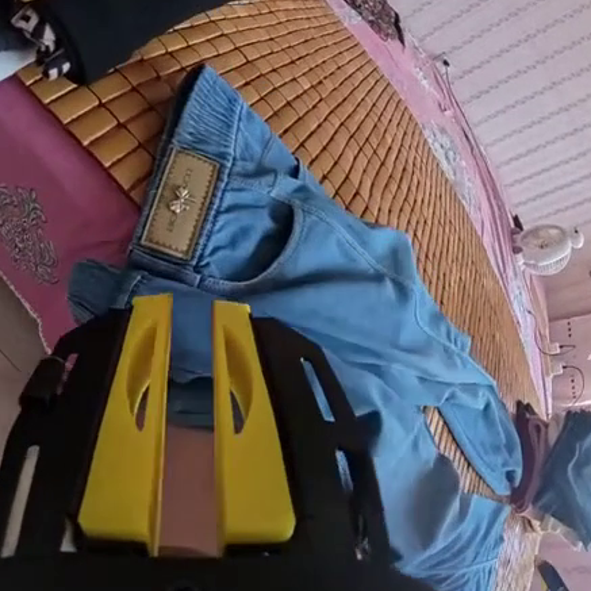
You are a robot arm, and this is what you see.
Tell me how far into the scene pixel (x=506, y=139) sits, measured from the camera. 212.0 centimetres
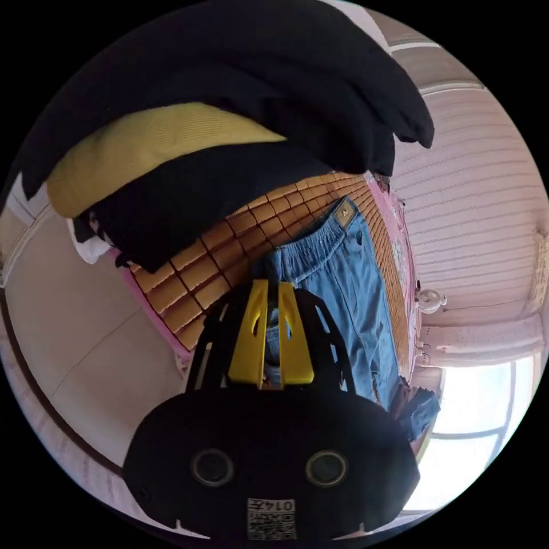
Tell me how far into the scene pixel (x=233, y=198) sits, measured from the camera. 13.7 centimetres
